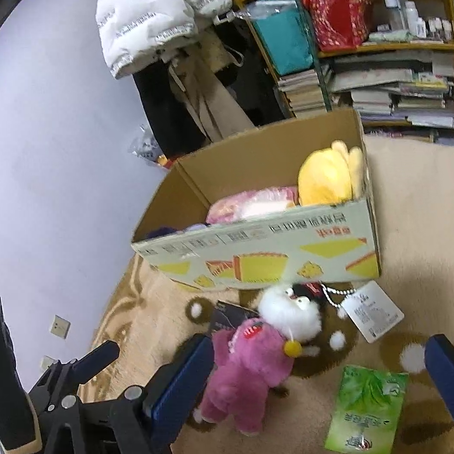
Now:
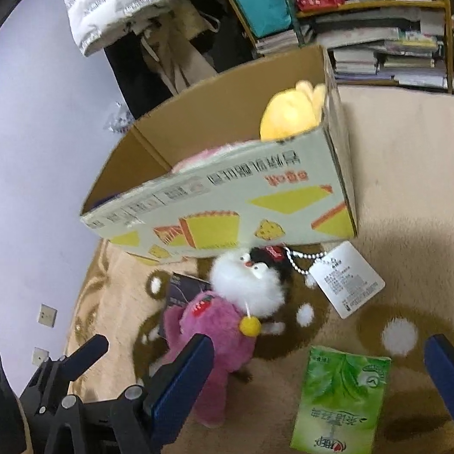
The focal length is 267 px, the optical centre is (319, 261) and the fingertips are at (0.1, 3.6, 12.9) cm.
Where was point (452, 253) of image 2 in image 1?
out of view
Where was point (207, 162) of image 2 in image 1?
[265, 213]
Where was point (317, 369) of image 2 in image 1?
[351, 382]
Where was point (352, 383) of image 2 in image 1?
[378, 392]
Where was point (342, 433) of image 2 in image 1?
[369, 433]
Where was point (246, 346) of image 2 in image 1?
[286, 366]
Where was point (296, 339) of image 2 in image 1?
[328, 360]
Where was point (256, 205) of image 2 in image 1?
[304, 250]
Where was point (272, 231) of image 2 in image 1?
[312, 271]
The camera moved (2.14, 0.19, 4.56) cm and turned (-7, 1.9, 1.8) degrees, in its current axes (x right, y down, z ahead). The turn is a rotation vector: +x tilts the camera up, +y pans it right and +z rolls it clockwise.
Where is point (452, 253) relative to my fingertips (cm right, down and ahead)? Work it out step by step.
Match in image 1: out of view, so can't triangulate
Estimated depth ≈ 19.1 cm
Right of the camera ≈ 10.5 cm
Down from the camera ≈ -0.7 cm
Offset = (right, down, depth) - fingertips = (10.5, -0.7, 19.1) - (0.1, 3.6, 12.9) = (10.4, -4.3, 6.2) cm
Is that point where the fingertips would close? no
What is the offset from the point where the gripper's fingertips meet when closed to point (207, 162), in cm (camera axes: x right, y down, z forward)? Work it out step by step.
Match in image 1: (265, 213)
Lens distortion: too large to triangulate
Estimated depth ≈ 13.0 cm
Right of the camera ≈ -6.2 cm
Down from the camera ≈ -5.5 cm
Offset = (right, down, depth) - fingertips = (-6.2, -5.5, 13.0) - (0.1, 3.6, 12.9) = (-6.3, -9.1, 0.1) cm
Is that point where the fingertips would close? no
